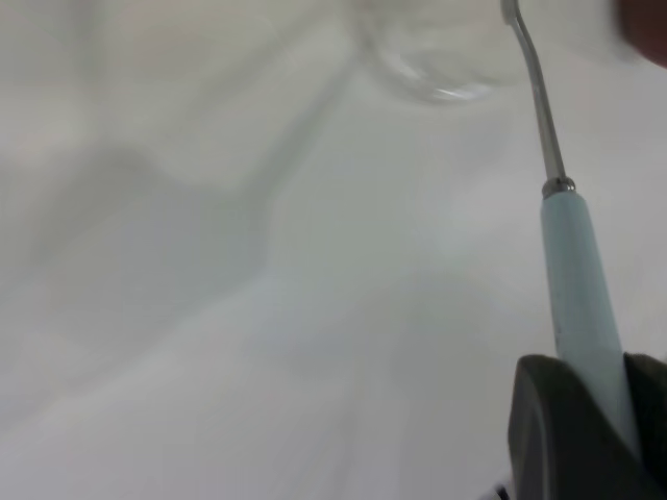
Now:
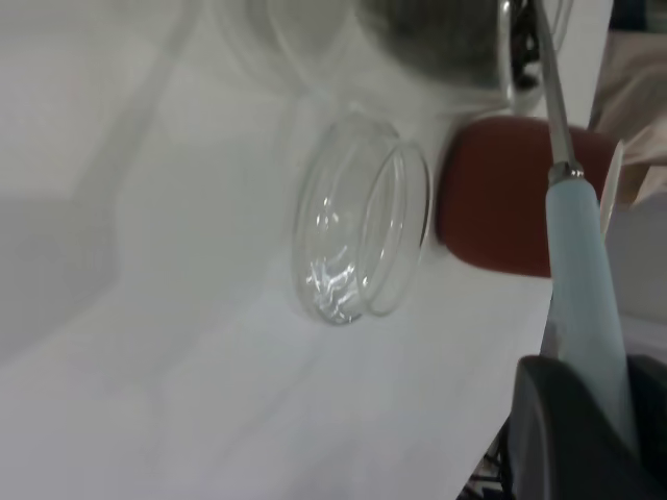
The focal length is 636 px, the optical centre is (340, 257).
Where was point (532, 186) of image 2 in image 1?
out of view
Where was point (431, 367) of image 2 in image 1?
[602, 215]
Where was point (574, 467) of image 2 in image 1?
on the gripper
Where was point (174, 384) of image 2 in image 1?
[141, 125]
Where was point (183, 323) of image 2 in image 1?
[141, 32]
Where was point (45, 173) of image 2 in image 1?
out of view
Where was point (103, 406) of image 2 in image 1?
[12, 124]
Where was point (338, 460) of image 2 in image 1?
[446, 302]
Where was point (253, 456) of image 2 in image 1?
[302, 263]
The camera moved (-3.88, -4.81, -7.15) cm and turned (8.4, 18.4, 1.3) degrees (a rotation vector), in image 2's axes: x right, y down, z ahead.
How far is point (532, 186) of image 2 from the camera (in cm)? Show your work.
Same point in image 1: out of view, so can't triangulate
Estimated depth ≈ 33.9 cm
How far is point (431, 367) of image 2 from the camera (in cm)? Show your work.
Same point in image 1: (602, 215)
Lens distortion: small
Without the rotation = (602, 215) rotated by (-8.4, -18.4, -1.3) degrees = (384, 306)
Parallax in y = 306 - 367 = -61 px
Pixels from centre = 306 - 257 = 49 px
Depth = (focal length × move down - pixels from centre × move ahead) / parallax = (636 × (-4.81) - 49 × (-7.15)) / (-61) = (-3059.16 - (-350.35)) / (-61) = -2708.81 / (-61) = 44.4 cm
